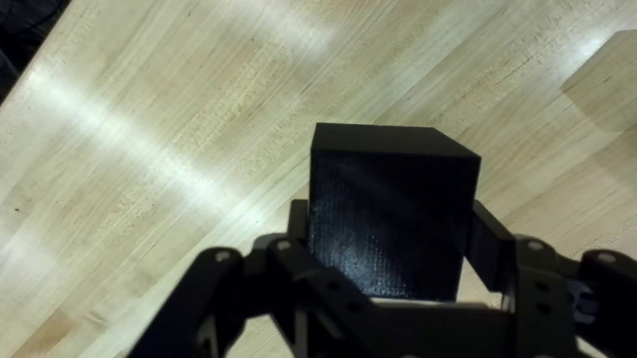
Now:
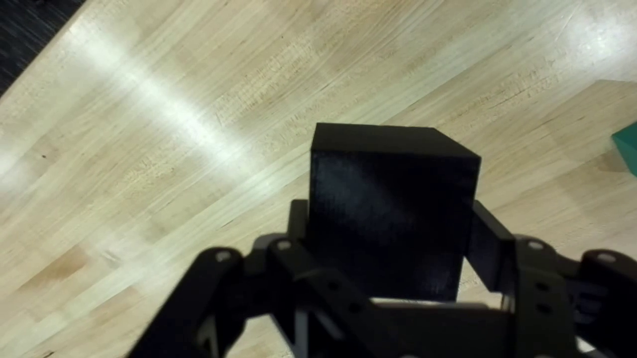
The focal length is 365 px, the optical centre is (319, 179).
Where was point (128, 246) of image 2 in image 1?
[114, 304]
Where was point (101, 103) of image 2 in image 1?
[72, 141]
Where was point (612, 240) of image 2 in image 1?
out of view
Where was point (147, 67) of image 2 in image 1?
[115, 95]
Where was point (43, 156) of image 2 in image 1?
[16, 209]
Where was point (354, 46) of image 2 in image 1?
[331, 38]
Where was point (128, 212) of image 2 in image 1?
[110, 263]
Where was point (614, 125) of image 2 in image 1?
out of view
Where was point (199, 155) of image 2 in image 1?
[180, 185]
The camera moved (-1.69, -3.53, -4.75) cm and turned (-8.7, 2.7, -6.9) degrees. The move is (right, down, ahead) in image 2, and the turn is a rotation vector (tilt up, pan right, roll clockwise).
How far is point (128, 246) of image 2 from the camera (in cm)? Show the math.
Same point in image 1: (114, 304)
Lens distortion: small
With the camera's turn undone = (114, 304) rotated by (8.7, -2.7, 6.9) degrees = (88, 221)
Shift in x = 88 − 128 = -40 px
Pixels from centre = 88 − 319 = -231 px
Depth = (focal length × move right − pixels from centre × move ahead) / shift = (365 × (-1.69) − (-231) × (-4.75)) / (-40) = (-616.85 − 1097.25) / (-40) = -1714.1 / (-40) = 42.9 cm
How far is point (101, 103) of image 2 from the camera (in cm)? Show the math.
Same point in image 1: (72, 141)
Lens distortion: small
With the camera's turn undone = (72, 141) rotated by (8.7, -2.7, 6.9) degrees = (47, 48)
Shift in y = 48 − 103 = -55 px
Pixels from centre = 48 − 179 = -131 px
Depth = (focal length × move down − pixels from centre × move ahead) / shift = (365 × (-3.53) − (-131) × (-4.75)) / (-55) = (-1288.45 − 622.25) / (-55) = -1910.7 / (-55) = 34.7 cm
